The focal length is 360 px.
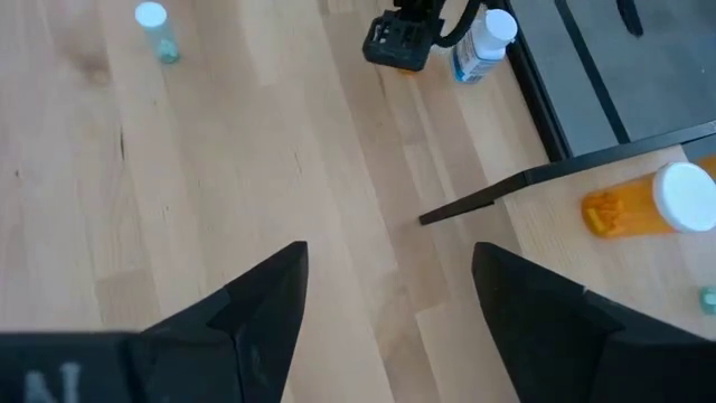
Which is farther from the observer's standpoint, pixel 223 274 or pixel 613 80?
pixel 613 80

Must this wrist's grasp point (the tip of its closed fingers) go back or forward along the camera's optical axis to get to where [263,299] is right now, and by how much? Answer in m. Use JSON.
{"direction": "back", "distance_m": 0.039}

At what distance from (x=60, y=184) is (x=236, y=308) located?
37.6 centimetres

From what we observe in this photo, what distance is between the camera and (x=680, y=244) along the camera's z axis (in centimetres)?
29.7

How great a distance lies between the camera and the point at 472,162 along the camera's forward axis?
1.449ft

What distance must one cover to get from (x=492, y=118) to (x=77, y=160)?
464mm

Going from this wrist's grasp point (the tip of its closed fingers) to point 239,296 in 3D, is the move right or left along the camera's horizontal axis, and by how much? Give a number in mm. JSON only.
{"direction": "left", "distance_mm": 34}

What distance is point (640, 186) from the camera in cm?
24.2

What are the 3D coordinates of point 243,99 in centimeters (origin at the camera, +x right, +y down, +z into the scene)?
(-12.8, -11.0, 39.6)

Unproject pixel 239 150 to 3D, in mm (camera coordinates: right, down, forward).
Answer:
(-127, -52, 383)

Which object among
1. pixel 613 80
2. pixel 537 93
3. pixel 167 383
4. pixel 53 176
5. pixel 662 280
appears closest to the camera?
pixel 167 383

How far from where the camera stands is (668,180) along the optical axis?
0.224 m

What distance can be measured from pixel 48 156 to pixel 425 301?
1.313 ft

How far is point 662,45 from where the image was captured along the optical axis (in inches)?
73.51

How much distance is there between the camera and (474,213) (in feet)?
1.398

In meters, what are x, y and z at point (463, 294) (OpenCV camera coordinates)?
(0.116, 0.106, 0.399)

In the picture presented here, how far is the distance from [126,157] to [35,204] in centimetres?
8.6

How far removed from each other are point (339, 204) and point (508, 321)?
31.3cm

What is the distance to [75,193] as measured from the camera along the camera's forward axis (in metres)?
0.338

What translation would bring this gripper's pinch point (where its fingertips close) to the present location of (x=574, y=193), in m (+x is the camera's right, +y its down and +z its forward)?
(0.161, -0.024, 0.176)

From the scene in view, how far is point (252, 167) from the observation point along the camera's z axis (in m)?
0.381

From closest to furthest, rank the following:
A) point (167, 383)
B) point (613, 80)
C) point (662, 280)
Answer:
point (167, 383), point (662, 280), point (613, 80)

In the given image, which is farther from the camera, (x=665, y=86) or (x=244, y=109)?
(x=665, y=86)

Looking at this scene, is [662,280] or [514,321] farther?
[662,280]

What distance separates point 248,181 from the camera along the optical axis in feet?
1.236

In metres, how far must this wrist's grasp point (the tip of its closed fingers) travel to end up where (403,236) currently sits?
0.294

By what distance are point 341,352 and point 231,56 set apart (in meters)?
0.340
